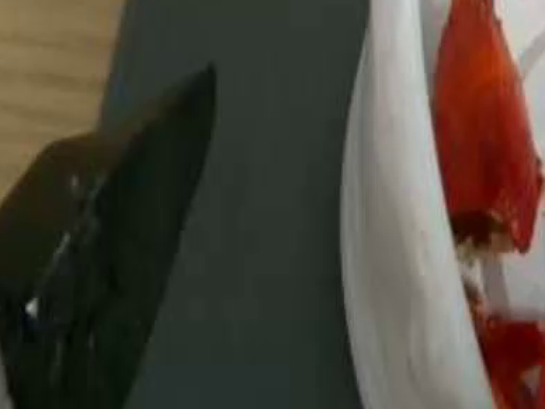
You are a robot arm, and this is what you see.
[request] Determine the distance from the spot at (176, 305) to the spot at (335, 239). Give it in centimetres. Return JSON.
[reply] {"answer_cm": 4.2}
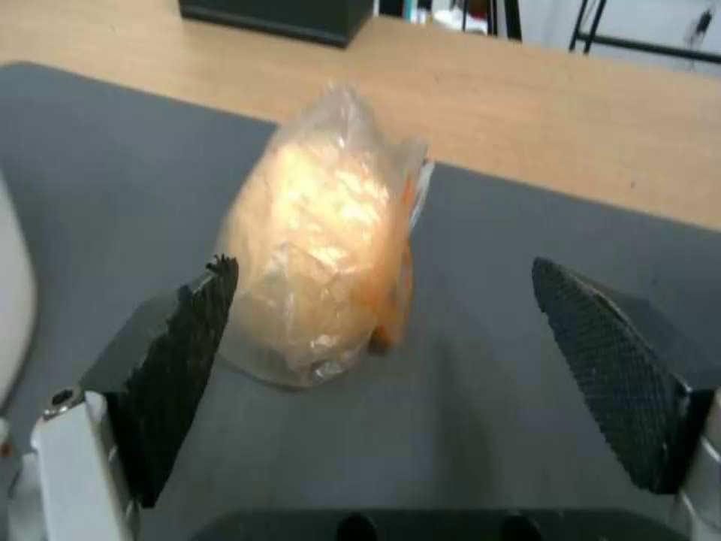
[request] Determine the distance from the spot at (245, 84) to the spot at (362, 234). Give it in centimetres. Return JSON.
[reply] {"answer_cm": 24.3}
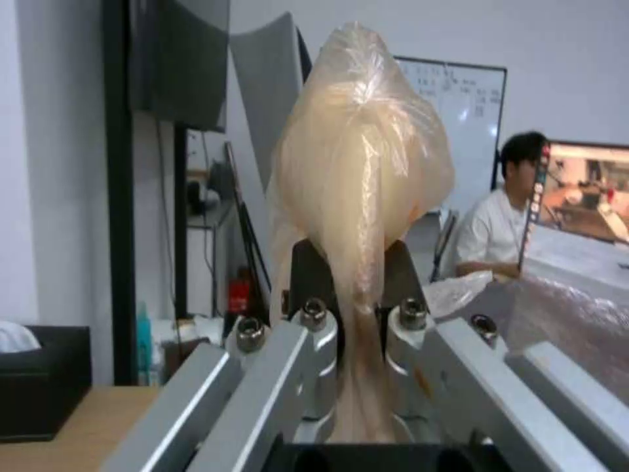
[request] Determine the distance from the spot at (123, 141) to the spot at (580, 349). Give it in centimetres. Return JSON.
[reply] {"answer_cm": 79.1}
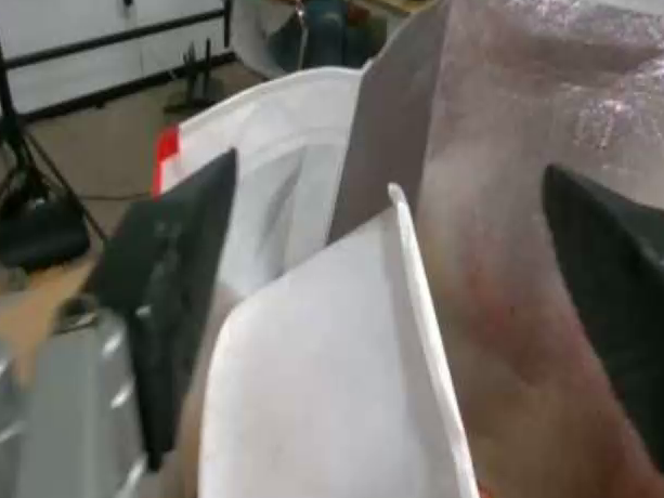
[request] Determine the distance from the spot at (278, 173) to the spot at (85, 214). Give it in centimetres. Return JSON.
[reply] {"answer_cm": 197.9}
